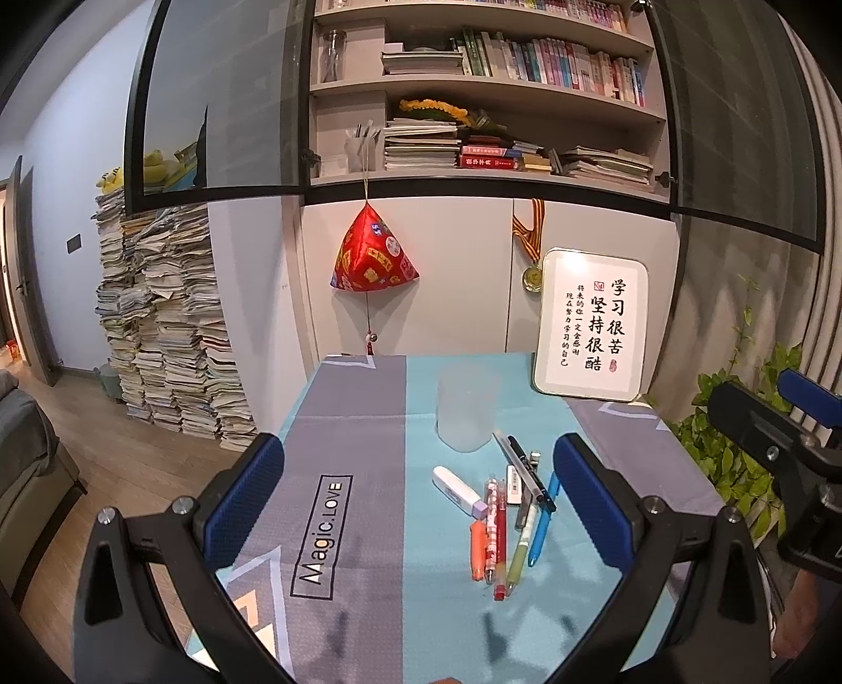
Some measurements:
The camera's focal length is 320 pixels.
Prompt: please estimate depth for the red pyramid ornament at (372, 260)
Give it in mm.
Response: Looks like 630 millimetres.

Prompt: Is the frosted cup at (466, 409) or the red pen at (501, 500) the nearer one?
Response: the red pen

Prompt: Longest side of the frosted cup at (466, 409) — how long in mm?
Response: I'd guess 115 millimetres.

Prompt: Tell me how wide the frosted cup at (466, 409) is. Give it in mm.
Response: Roughly 74 millimetres.

